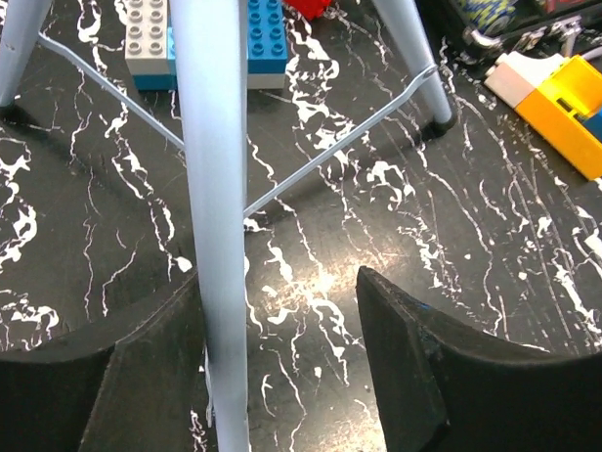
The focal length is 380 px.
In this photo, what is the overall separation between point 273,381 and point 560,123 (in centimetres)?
33.2

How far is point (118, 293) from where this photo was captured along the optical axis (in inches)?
10.77

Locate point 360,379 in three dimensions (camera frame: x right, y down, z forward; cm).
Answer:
(4.3, 11.1, 27.8)

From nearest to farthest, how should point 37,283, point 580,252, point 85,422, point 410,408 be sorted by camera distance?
point 85,422 → point 410,408 → point 37,283 → point 580,252

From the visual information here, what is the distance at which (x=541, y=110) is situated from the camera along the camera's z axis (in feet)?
1.154

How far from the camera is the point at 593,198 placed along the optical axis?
355mm

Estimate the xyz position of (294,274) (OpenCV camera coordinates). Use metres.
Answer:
(-0.005, 0.037, 0.296)

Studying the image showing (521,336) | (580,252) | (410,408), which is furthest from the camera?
(580,252)

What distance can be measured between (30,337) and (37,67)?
0.228 metres

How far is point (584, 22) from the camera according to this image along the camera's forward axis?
393 mm

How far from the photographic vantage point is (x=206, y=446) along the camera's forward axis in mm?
251

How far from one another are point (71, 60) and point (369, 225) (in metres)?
0.293

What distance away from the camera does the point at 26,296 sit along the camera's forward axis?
0.264 metres

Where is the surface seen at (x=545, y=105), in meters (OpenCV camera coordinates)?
(0.219, -0.108, 0.347)

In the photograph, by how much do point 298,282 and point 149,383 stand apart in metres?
0.220

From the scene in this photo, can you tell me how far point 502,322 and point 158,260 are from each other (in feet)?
0.896

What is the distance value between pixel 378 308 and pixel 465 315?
8.93 inches

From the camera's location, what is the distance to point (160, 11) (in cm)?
30.2

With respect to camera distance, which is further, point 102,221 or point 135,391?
point 102,221

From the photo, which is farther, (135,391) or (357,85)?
(357,85)

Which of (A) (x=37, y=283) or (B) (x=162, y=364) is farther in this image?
(A) (x=37, y=283)

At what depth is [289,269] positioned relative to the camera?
0.973ft

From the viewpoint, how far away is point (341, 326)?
28.9 centimetres
